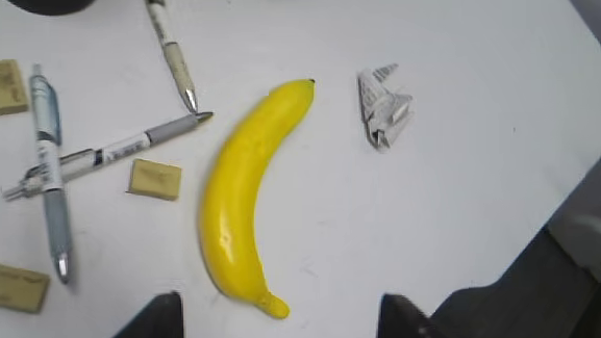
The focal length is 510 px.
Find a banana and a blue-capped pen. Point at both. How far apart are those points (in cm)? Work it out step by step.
Banana: at (225, 219), depth ≈ 33.4 cm
Blue-capped pen: at (43, 95), depth ≈ 32.3 cm
Gap across the image ≈ 13.8 cm
Depth gap = 33.4 - 32.3 = 1.1 cm
Distance = sqrt(gap across the image^2 + depth gap^2) = sqrt(13.8^2 + 1.1^2) = 13.8 cm
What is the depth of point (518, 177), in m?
0.51
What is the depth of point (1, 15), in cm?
34.2
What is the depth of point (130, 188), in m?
0.34
